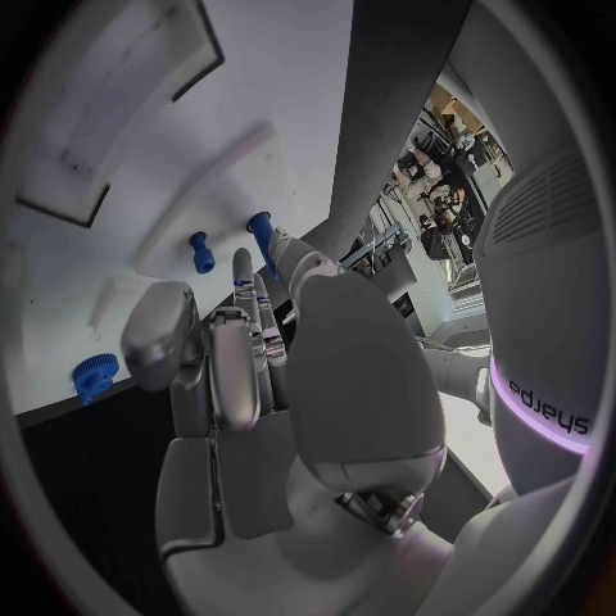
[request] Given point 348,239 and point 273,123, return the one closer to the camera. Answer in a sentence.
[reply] It's point 273,123.
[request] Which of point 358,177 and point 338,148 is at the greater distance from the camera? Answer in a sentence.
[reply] I think point 358,177.
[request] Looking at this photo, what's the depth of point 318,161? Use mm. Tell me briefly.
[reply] Somewhere near 119 millimeters.
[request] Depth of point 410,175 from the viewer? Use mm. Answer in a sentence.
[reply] It's about 1958 millimeters away.
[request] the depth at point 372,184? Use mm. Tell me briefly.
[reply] Roughly 219 millimeters from the viewpoint.
